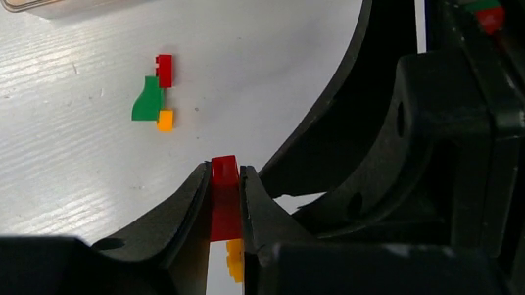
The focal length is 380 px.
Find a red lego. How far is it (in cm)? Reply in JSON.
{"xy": [223, 202], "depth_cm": 14.2}
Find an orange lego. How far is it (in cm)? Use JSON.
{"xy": [164, 120], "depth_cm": 28.1}
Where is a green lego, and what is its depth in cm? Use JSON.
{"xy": [147, 99], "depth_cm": 27.6}
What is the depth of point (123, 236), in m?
0.079
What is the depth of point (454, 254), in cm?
3.3
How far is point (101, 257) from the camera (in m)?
0.041
